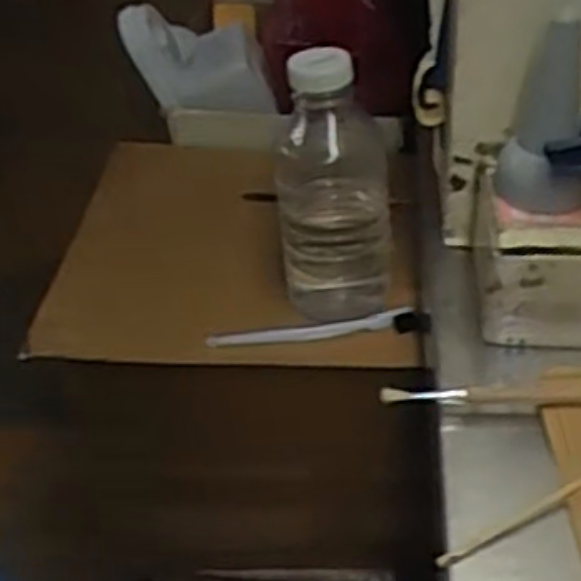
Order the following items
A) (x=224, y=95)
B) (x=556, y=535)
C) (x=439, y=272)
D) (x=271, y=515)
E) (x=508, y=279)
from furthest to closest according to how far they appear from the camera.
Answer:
(x=224, y=95), (x=271, y=515), (x=439, y=272), (x=508, y=279), (x=556, y=535)

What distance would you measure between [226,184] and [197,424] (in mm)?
274

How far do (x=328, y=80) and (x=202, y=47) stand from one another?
380 mm

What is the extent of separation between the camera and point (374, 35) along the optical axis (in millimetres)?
1033

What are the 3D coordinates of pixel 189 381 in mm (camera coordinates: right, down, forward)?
(-84, 76, 863)

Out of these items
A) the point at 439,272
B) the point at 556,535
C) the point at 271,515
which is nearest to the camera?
the point at 556,535

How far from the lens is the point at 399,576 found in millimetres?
1036

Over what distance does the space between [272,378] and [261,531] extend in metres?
0.227

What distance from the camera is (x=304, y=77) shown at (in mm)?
782

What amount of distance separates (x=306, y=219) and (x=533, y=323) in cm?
22.6

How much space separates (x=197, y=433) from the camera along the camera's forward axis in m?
0.913

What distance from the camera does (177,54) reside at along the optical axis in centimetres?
112.0

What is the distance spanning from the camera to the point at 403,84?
1.069 meters

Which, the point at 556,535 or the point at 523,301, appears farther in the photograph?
the point at 523,301

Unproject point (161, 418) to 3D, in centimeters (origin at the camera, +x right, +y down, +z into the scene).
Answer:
(-11.2, 11.2, 90.3)

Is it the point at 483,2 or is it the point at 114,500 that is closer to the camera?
the point at 483,2

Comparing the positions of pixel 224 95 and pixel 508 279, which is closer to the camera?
pixel 508 279

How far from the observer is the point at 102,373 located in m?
0.867

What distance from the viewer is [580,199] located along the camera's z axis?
0.704 metres

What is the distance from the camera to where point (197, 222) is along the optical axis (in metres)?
1.061

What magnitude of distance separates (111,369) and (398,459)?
0.269 meters

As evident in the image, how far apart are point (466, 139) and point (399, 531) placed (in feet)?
1.379

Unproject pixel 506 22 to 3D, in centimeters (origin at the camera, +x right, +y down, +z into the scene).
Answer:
(15.5, -19.2, 71.9)
